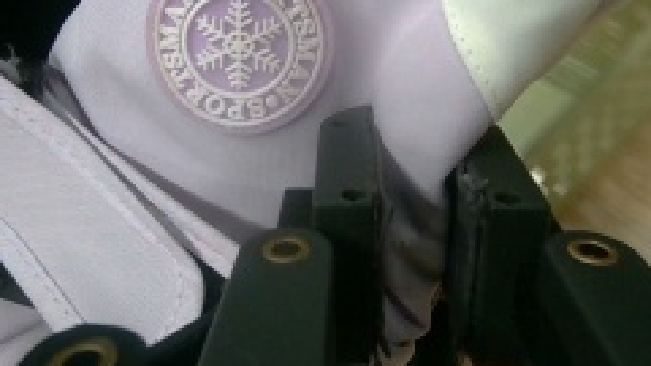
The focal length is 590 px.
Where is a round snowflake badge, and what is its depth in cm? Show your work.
Position in the image: (237, 42)
Opposite edges: (153, 42), (326, 42)
Span in the image = 326 - 153 = 173 px
Real span ≈ 2.7 cm
Depth = focal length · real span / span in the image = 590 · 2.7 / 173 = 9.2 cm
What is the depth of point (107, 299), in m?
0.089
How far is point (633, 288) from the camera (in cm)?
6.4
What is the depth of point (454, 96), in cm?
9.1
